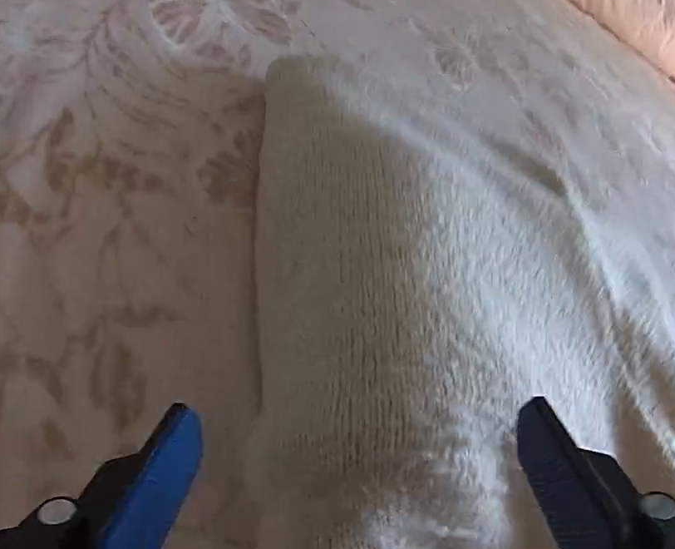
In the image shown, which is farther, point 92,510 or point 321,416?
point 321,416

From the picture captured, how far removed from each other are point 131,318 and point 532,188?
0.697 feet

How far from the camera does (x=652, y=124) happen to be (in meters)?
0.81

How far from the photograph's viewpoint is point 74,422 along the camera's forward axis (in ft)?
0.53

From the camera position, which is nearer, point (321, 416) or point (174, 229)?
point (321, 416)

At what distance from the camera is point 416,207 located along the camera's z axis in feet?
0.66

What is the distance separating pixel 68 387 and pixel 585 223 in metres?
0.28

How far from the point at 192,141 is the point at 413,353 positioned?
6.27 inches

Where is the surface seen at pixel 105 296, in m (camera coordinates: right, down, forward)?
(-0.092, 0.009, 0.189)

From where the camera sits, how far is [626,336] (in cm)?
25.0

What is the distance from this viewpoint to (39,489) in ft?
0.47

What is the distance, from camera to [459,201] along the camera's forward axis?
0.698 ft

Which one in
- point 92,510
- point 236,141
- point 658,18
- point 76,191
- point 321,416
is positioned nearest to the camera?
point 92,510

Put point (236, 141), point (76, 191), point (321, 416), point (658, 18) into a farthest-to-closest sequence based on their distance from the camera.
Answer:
1. point (658, 18)
2. point (236, 141)
3. point (76, 191)
4. point (321, 416)

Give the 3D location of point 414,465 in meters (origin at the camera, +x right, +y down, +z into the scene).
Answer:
(0.023, 0.059, 0.150)

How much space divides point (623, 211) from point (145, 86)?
1.601 ft

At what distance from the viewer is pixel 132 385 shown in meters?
0.18

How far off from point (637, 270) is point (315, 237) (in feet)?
0.75

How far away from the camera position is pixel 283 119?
0.25 m

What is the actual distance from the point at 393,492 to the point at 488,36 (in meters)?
0.55

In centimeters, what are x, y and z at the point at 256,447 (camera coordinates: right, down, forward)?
(-3.0, 6.3, 17.7)

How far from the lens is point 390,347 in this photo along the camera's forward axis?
168 mm

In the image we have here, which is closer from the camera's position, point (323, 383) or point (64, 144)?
point (323, 383)
